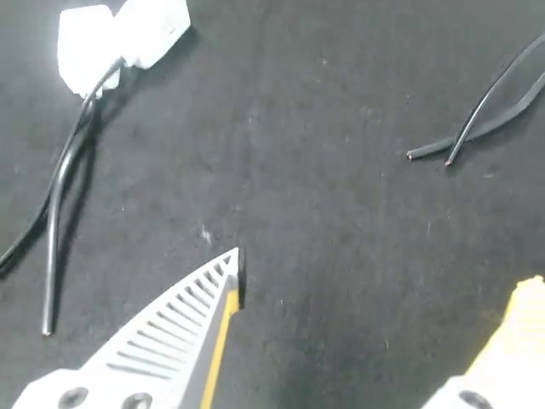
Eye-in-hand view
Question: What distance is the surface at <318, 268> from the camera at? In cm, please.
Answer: 17.5 cm

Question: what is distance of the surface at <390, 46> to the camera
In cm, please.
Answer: 23.8 cm

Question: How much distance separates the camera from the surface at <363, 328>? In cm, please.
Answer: 16.3 cm

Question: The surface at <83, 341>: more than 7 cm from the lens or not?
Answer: yes

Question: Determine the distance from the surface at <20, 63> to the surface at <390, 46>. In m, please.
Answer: 0.233 m

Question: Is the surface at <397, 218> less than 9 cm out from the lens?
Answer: no

